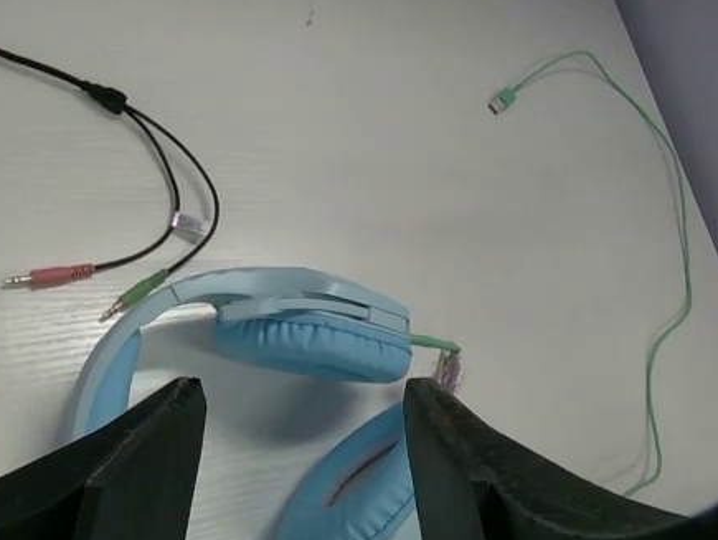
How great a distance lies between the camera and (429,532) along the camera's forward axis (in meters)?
0.114

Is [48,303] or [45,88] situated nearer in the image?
[48,303]

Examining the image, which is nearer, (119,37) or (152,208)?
(152,208)

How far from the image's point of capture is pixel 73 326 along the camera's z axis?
13.77 inches

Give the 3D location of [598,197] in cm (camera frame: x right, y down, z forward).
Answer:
(23.3, -7.0, 64.7)

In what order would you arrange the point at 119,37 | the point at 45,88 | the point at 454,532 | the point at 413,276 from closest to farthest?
the point at 454,532 < the point at 45,88 < the point at 119,37 < the point at 413,276

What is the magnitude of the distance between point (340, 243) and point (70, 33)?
0.737ft

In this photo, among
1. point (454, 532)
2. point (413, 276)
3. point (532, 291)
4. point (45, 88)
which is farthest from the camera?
point (532, 291)

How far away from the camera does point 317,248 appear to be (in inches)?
17.90

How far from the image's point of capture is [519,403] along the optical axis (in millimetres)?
496

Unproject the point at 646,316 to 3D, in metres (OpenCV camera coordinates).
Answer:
(0.269, 0.044, 0.616)

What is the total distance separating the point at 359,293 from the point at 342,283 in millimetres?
10

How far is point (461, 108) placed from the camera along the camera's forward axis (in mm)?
590

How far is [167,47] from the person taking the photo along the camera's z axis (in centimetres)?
45.3

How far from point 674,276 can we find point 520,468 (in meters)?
0.646

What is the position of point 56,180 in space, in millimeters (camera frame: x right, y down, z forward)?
(-179, -53, 376)

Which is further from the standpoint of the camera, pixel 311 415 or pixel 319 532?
pixel 311 415

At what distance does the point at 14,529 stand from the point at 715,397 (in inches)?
27.04

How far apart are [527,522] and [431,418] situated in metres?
0.051

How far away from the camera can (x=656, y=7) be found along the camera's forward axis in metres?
0.792

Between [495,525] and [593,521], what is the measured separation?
0.011m

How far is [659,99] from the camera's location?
79.2cm

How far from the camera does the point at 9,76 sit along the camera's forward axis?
0.385 m
